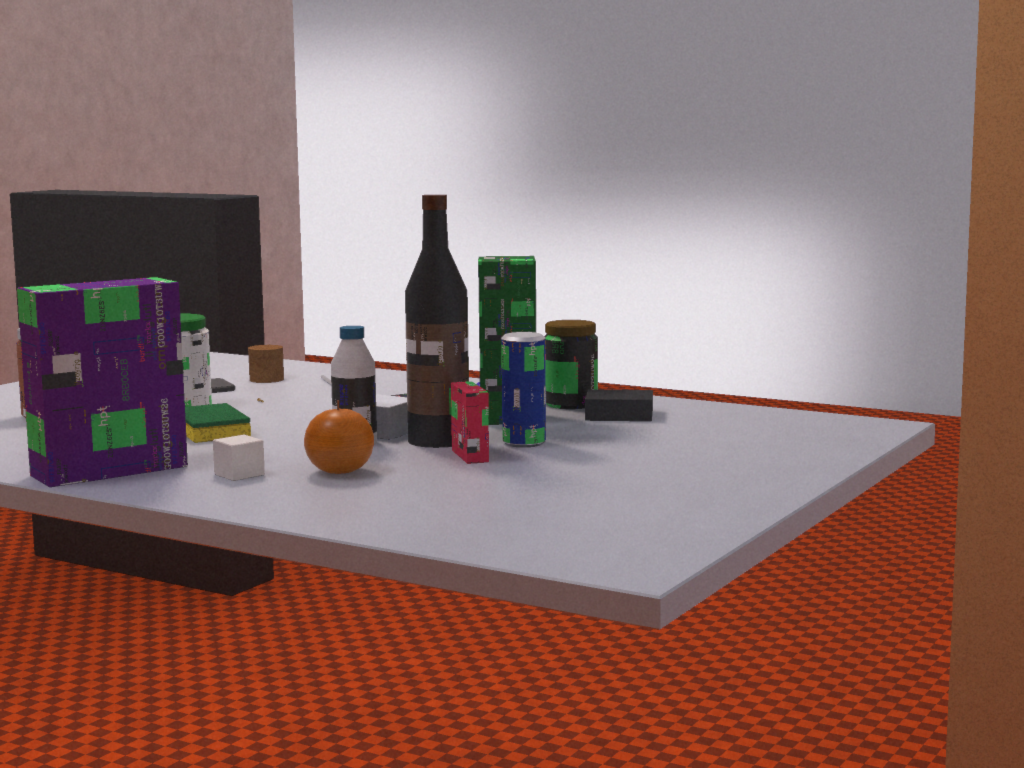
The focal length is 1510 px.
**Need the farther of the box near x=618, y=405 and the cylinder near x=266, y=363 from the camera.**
The cylinder.

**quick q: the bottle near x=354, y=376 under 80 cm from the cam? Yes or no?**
No.

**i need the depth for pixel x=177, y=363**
172 cm.

